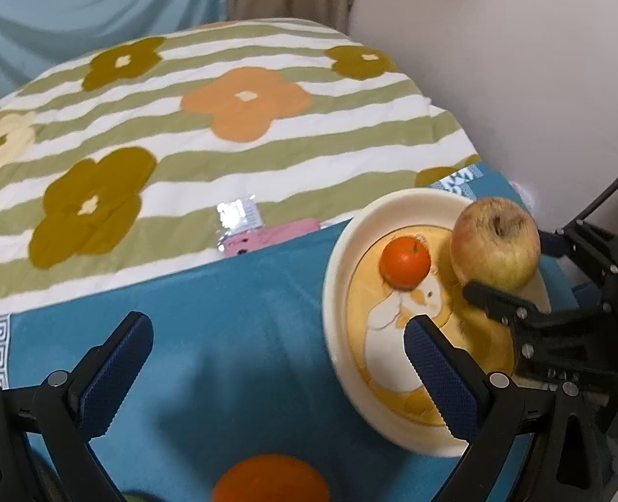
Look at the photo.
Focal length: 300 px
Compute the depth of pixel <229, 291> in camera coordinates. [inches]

8.1 inches

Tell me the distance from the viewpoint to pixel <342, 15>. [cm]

98.6 centimetres

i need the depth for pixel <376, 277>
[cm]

21.6 centimetres

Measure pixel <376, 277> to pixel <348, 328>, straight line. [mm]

45 millimetres

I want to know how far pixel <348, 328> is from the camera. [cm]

19.3 centimetres

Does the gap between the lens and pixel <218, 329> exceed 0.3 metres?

No

